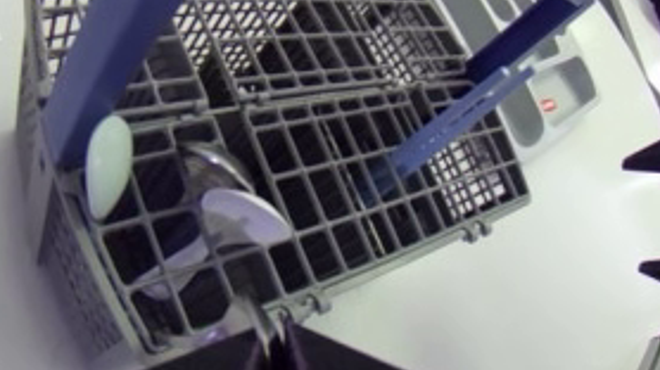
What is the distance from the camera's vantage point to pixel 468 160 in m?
0.26

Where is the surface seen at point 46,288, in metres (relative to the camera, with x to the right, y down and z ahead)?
(-0.139, 0.051, 0.236)

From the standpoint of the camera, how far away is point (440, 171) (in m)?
0.24

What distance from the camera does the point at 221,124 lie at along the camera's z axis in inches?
7.18

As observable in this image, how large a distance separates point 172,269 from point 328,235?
5.7cm

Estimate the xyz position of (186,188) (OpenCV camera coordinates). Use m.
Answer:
(-0.044, 0.001, 0.161)

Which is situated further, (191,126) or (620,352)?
(620,352)

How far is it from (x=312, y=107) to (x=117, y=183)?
0.09 m

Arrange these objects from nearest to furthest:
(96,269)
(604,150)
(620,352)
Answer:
(96,269) → (620,352) → (604,150)

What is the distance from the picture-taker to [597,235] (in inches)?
21.48

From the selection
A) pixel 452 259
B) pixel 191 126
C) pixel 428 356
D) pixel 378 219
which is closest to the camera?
pixel 191 126

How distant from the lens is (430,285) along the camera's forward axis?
375 millimetres

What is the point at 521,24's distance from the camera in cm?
24.4

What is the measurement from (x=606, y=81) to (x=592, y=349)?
1.523 ft

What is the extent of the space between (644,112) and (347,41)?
0.79 metres

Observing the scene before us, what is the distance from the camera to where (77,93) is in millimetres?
127

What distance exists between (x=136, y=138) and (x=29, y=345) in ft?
0.44

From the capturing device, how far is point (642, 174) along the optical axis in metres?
0.70

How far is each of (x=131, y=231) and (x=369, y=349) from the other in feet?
0.68

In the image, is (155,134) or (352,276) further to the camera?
(352,276)

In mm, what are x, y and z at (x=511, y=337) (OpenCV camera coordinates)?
(148, 121, 404)

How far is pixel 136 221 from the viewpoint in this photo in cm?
15.4
